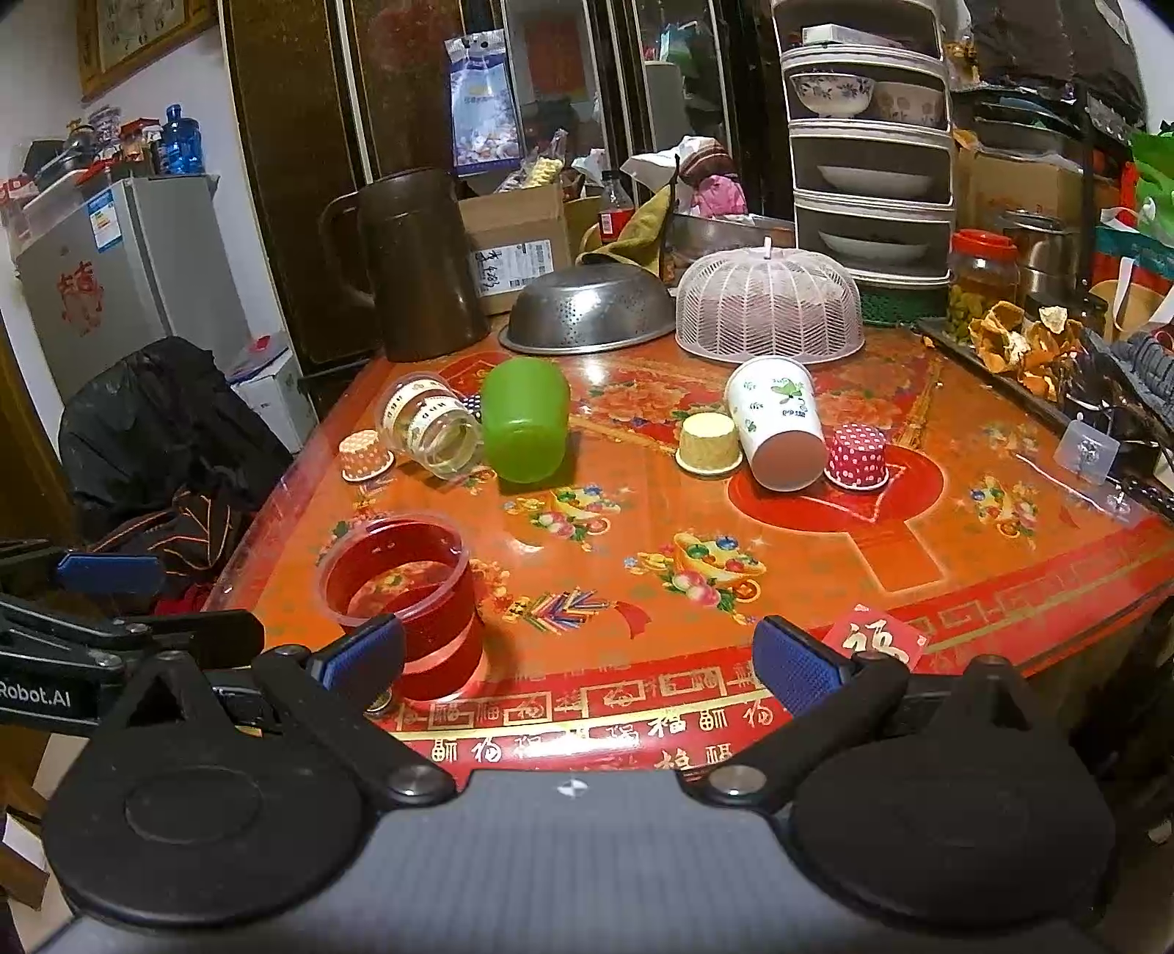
**Pretend the robot grabs the green cup @ (523, 392) and brings it to the white paper cup @ (768, 392). Does the gripper carry it left or right in the frame?**
right

**Is the green cup @ (523, 392) too big across to fit between gripper fingers set to 10 cm?**
No.

